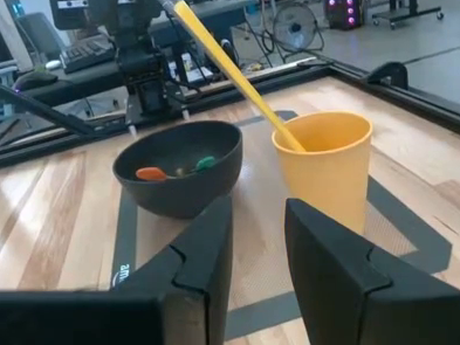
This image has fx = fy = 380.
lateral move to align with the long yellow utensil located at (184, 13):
left 31 mm
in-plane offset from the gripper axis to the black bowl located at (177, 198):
left 57 mm / down 120 mm
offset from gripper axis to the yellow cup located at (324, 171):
right 64 mm / down 60 mm
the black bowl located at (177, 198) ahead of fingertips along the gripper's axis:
236 mm
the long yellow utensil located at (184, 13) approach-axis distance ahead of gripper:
110 mm
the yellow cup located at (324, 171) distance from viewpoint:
286 mm
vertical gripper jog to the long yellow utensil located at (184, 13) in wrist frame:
up 52 mm
